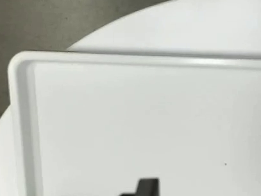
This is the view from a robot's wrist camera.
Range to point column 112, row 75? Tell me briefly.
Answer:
The depth is 663 millimeters.
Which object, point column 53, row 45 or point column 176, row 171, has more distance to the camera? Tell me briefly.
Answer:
I'd go with point column 53, row 45.
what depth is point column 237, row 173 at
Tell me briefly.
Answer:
Depth: 642 millimeters.
